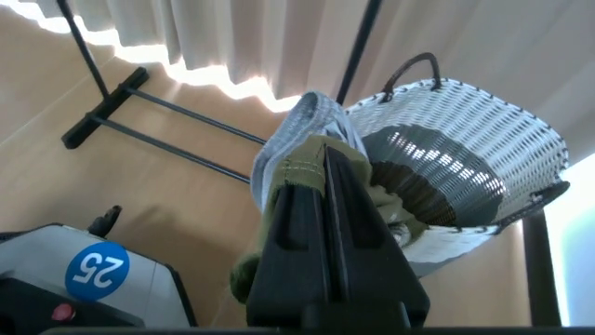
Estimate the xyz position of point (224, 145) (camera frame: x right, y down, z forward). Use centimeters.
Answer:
(-22.7, -7.2, 94.6)

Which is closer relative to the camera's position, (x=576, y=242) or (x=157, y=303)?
(x=157, y=303)

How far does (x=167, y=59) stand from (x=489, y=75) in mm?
1020

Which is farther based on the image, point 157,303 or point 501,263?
point 501,263

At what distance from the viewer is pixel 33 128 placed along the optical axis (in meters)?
0.890

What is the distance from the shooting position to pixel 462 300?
0.809 meters

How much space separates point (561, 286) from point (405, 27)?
2.581 feet

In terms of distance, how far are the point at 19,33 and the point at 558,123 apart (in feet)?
5.667

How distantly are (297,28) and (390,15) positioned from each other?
0.851ft

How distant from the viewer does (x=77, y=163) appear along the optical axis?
0.854m

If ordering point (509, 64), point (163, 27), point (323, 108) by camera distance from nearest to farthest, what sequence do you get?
point (323, 108) < point (509, 64) < point (163, 27)

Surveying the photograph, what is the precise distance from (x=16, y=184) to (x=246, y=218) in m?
0.630

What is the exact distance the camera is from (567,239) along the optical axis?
80.8cm

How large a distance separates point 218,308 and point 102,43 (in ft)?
3.319

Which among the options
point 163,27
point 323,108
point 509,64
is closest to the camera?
point 323,108

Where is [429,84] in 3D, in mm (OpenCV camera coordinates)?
(260, -166, 592)

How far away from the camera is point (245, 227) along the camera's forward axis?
0.831m

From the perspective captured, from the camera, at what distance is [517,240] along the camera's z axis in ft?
3.032

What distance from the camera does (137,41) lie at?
1070 millimetres

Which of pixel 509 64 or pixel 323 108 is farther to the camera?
pixel 509 64

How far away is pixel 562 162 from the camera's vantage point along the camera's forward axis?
1.799ft

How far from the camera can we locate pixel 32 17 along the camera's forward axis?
3.563 feet

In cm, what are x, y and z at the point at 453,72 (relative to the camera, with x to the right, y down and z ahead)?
(43.2, -26.7, 83.0)
